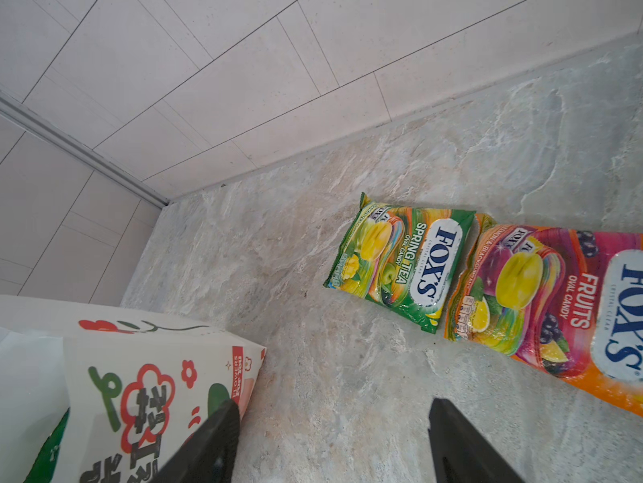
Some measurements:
(1) From the wrist camera, does the orange snack packet @ <600, 307> show up left or right of the gripper?
A: right
B: left
Solution: A
(2) If the gripper were to line up with the green packet @ <402, 244>, would it shift left or right?
A: left
B: right
Solution: B
(3) how far ahead along the gripper direction is the green packet @ <402, 244>
A: 22.5 centimeters
B: 39.2 centimeters
Solution: A
